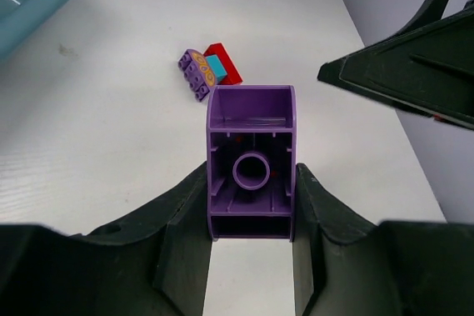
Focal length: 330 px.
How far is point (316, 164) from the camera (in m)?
0.51
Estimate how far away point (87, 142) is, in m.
0.33
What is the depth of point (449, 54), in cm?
16.5
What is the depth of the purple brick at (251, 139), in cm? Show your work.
Physical size ≈ 5.8 cm
Endpoints: (251, 86), (251, 237)
Apparent size = 237 - 86 = 151 px
Depth = focal length * physical size / apparent size = 330 * 5.8 / 151 = 12.7 cm
